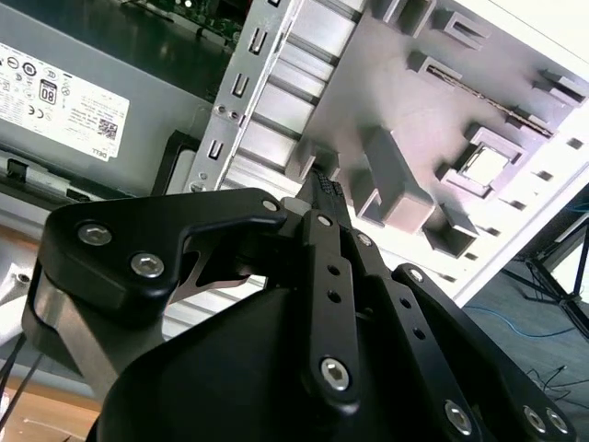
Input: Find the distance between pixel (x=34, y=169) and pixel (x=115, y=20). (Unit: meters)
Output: 0.111 meters
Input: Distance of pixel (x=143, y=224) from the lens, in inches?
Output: 3.3 inches
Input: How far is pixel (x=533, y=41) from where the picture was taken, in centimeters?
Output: 31.1 centimeters
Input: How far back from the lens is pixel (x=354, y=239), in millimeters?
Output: 124 millimeters
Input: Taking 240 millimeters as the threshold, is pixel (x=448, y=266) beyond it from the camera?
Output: yes
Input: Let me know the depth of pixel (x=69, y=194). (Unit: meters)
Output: 0.219 meters
